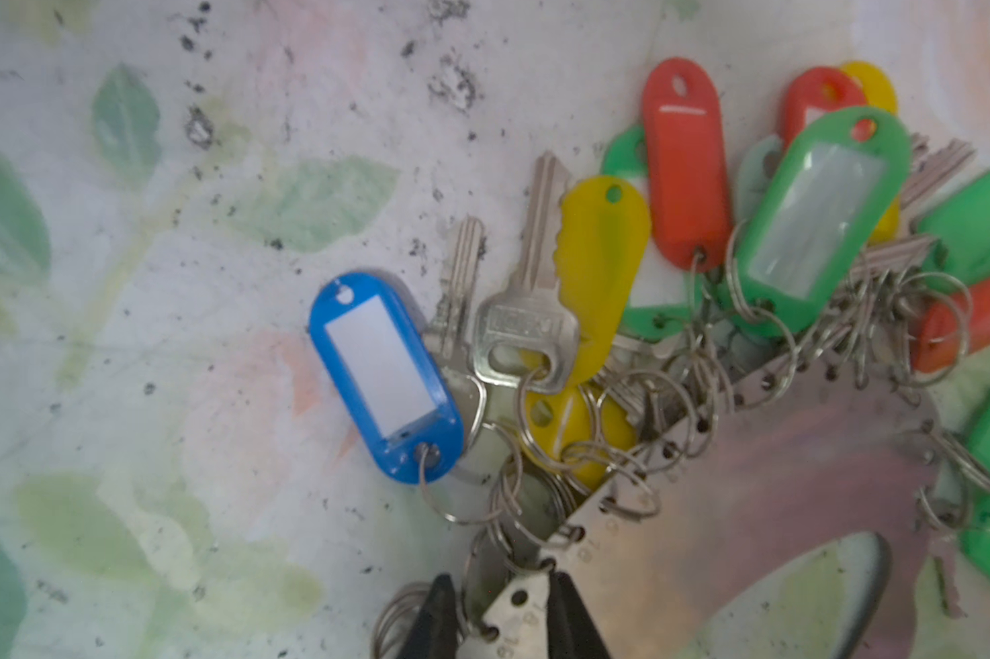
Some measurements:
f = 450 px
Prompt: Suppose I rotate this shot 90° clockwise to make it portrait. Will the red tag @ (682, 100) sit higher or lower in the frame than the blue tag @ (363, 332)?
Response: lower

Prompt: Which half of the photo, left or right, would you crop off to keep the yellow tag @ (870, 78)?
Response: left

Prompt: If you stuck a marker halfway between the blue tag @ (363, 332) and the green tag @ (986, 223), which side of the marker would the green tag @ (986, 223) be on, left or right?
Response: right

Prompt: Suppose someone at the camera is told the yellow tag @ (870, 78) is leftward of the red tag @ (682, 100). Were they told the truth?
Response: no

